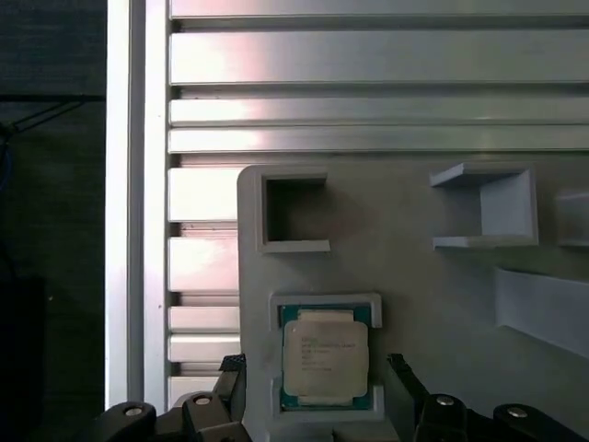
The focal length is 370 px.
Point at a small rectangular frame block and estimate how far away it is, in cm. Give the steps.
Pixel: (506, 184)
Endpoints: (481, 161), (485, 247)
Size in pixels = √((485 − 481)² + (247 − 161)²) = 86 px
Physical size ≈ 3.8 cm
Depth = focal length × physical size / size in pixels = 370 × 3.8 / 86 = 16.3 cm
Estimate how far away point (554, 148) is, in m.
0.208
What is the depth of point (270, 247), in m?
0.163
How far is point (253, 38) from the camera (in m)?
0.213
